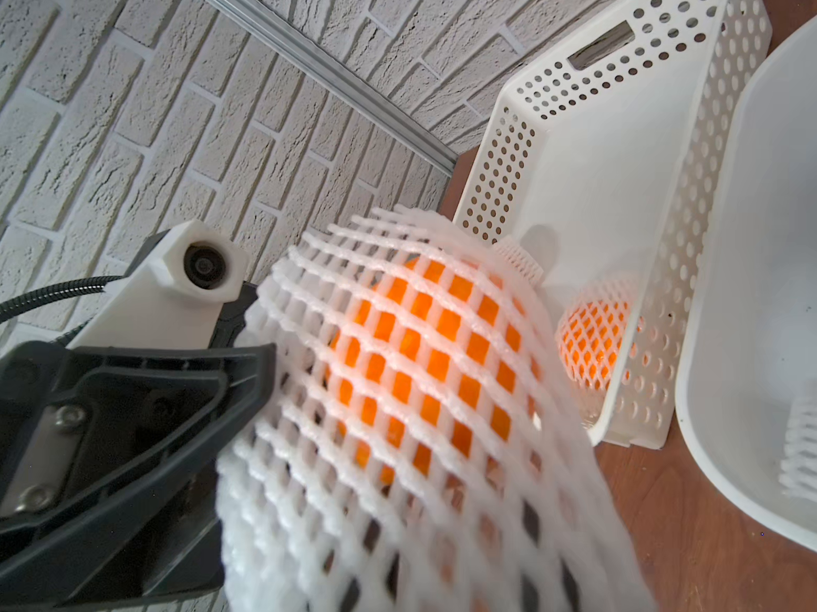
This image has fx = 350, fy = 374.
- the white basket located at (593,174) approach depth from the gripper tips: 32 cm
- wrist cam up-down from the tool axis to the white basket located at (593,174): 4 cm up
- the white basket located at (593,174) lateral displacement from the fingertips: 14 cm to the right
